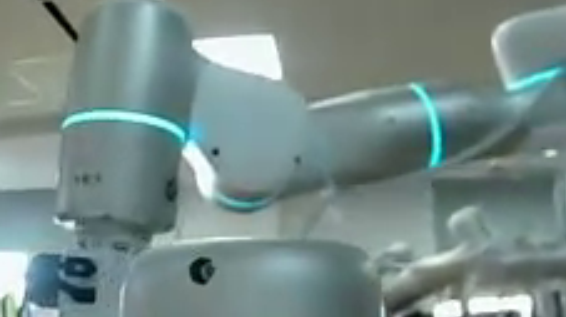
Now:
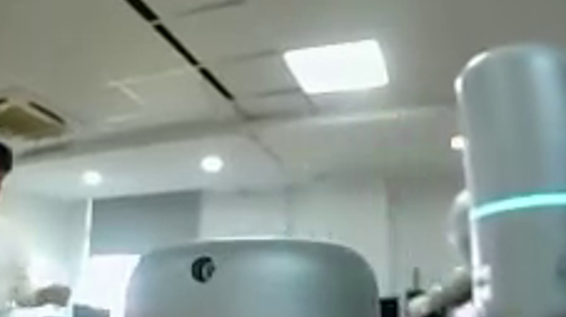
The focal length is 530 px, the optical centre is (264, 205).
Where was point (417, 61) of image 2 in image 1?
[315, 60]
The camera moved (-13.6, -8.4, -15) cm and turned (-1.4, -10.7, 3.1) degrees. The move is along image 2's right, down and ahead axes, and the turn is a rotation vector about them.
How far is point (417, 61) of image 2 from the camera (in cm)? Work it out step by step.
In image 1: (315, 60)
Lens distortion: too large to triangulate
Depth by eye ≈ 334.4 cm
